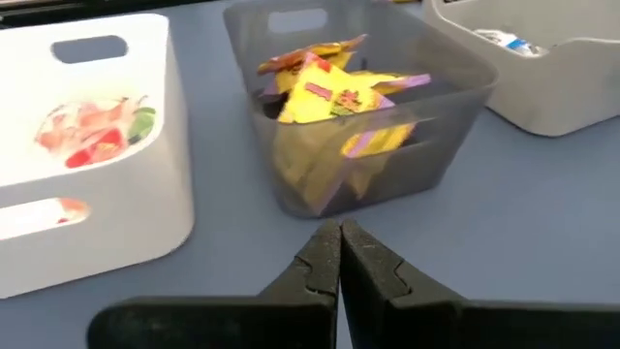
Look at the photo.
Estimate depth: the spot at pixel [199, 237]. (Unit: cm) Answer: 20.0 cm
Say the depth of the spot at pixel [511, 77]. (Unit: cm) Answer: 24.8 cm
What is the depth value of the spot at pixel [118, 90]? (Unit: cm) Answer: 27.6 cm
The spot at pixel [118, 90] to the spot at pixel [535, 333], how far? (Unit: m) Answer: 0.324 m
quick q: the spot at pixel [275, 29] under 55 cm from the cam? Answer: yes
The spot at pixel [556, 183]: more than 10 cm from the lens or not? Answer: yes
